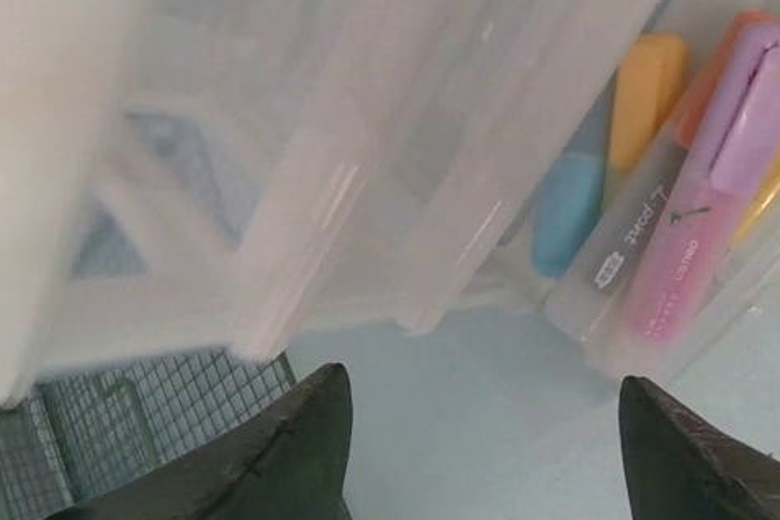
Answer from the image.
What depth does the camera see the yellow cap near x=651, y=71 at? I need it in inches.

approx. 9.2 in

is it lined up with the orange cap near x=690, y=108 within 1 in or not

no

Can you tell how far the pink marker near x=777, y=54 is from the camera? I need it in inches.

approx. 7.3 in

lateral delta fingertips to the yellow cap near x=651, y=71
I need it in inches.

2.2 in right

